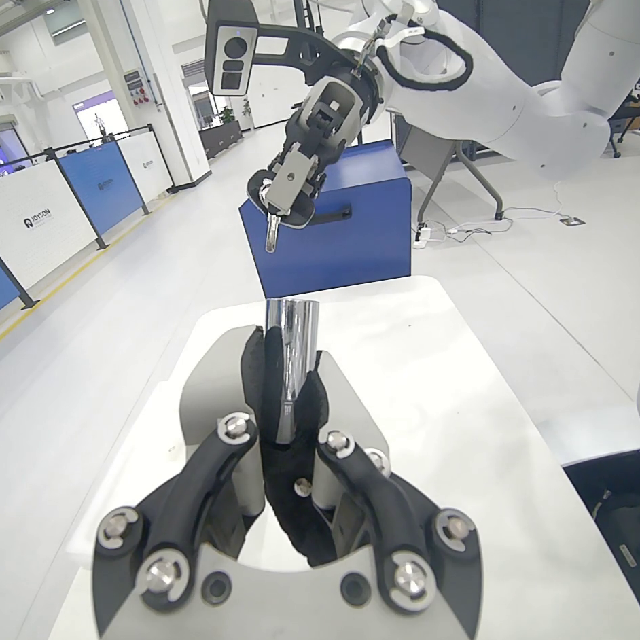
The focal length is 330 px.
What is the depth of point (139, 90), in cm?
466.2
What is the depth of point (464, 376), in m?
0.51
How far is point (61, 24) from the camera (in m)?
4.39
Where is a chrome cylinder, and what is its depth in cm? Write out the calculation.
Location: (292, 320)
Endpoints: (284, 444), (293, 299)
Span in the image = √((293 − 284)² + (444 − 299)²) = 145 px
Real span ≈ 5.1 cm
Distance from the camera = focal length × real span ÷ span in the image = 330 × 5.1 ÷ 145 = 11.6 cm
